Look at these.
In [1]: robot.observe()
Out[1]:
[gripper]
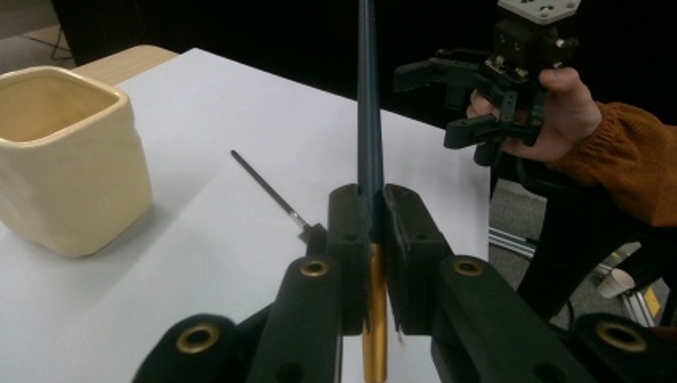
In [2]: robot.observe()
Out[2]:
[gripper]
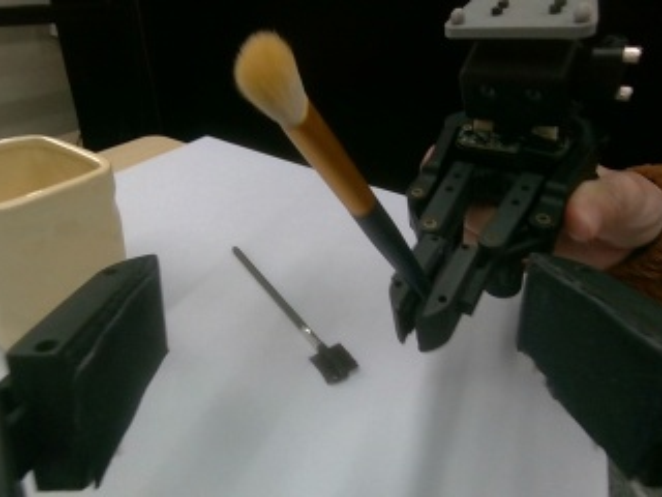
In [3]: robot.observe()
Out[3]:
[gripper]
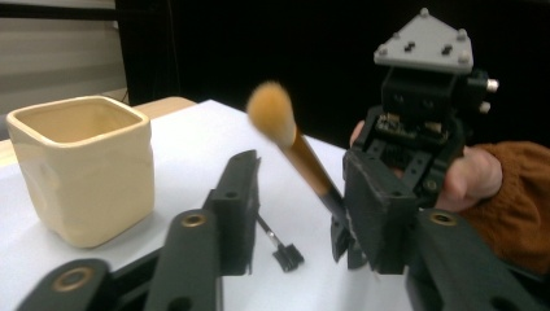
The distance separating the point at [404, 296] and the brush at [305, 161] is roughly 261 millimeters.
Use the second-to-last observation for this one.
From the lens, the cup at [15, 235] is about 211 millimeters away.
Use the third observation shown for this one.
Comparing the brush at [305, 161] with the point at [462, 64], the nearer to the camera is the brush at [305, 161].
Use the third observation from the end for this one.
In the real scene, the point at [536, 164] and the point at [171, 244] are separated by 381 millimeters, point to point.
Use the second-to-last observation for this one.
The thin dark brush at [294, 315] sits 326 millimeters from the camera.
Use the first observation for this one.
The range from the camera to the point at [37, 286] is 243 millimeters.
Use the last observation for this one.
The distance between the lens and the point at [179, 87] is 1341 millimeters.
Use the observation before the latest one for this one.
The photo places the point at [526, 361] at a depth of 326 millimeters.
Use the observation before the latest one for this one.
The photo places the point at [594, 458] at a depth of 267 millimeters.
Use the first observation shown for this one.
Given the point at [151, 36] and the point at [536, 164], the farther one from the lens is the point at [151, 36].
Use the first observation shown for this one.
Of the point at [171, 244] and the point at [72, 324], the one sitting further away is the point at [171, 244].
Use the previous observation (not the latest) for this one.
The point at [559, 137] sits 201 millimeters from the camera.
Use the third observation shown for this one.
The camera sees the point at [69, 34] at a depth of 1274 millimeters.
